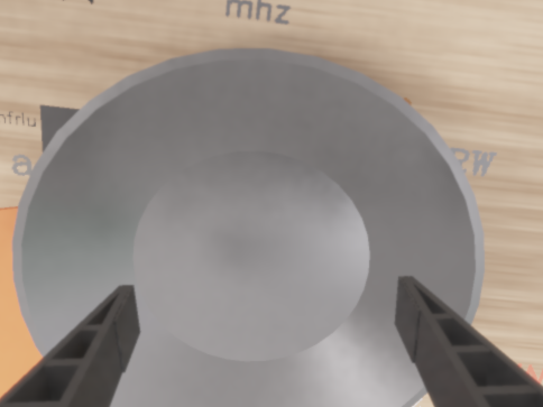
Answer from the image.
In this picture, how far from the camera is the plate at pixel (249, 234) (mm)? -> 170 millimeters
whether the point at (365, 283) is farther from the viewer than the point at (431, 210)
Yes or no? -> Yes
Estimate the camera's range to the point at (132, 380). Measure in mm. -> 179 millimeters
Estimate the camera's range to the point at (302, 174). Measure in mm. -> 162 millimeters
Can you tell how far the point at (470, 292) is from the camera (mm)? -> 159 millimeters
I'm trying to figure out if the point at (148, 401) or the point at (37, 281) is closer to the camera. Which? -> The point at (37, 281)
Any idea how far the plate at pixel (249, 234) is from the point at (37, 281) (mm)? -> 72 millimeters
